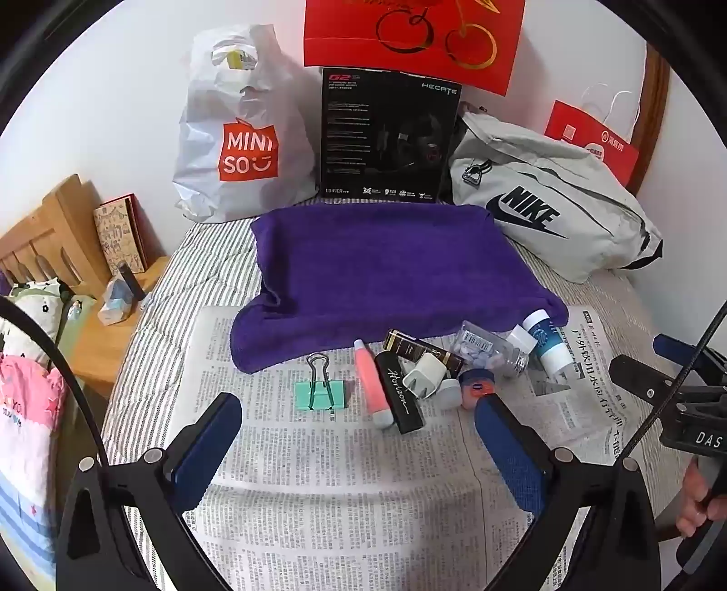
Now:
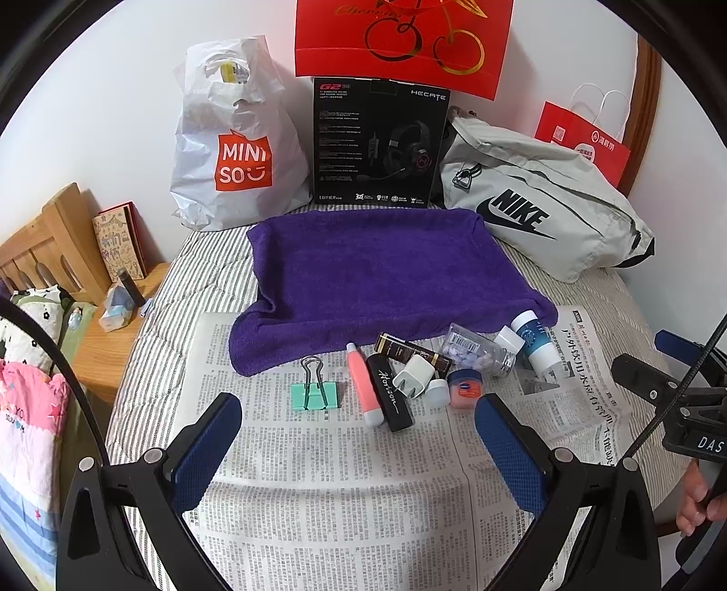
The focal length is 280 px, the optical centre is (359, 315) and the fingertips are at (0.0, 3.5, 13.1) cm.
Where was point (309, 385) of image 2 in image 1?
[314, 384]
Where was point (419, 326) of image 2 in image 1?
[430, 323]
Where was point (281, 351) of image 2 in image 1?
[285, 347]
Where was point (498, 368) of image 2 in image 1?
[510, 369]
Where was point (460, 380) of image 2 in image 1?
[472, 380]
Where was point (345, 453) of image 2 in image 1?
[352, 456]
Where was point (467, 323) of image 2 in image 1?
[479, 320]
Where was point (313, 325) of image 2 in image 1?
[319, 320]
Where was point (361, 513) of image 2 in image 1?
[369, 520]
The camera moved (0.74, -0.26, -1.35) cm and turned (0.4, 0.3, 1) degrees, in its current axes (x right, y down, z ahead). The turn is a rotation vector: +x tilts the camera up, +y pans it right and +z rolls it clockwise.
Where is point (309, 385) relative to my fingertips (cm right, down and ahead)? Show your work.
Same point in image 1: (314, 384)
Lens distortion: small
With the camera's turn undone = (314, 384) rotated by (-0.4, -0.3, -1) degrees = (314, 387)
Shift in x = 314 - 309 = 5 px, too small to triangulate
Depth by eye ~ 24.9 cm
Right of the camera ~ -4.6 cm
Down from the camera ~ 6.4 cm
From the fingertips = (right, down, depth) - fingertips = (-4.6, 6.4, 24.9) - (0.0, 3.5, 13.1) = (-4.6, 2.9, 11.8) cm
Between the fingers? no
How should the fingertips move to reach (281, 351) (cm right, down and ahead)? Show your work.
Same point in image 1: (285, 347)
Lens distortion: small
With the camera's turn undone = (285, 347) rotated by (-0.4, -0.3, -1) degrees = (284, 350)
Shift in x = 284 - 281 = 3 px, too small to triangulate
Depth by eye ~ 26.7 cm
Right of the camera ~ -7.7 cm
Down from the camera ~ 3.5 cm
From the fingertips = (right, down, depth) - fingertips = (-7.7, 3.5, 26.7) - (0.0, 3.5, 13.1) = (-7.7, 0.0, 13.6) cm
Between the fingers? no
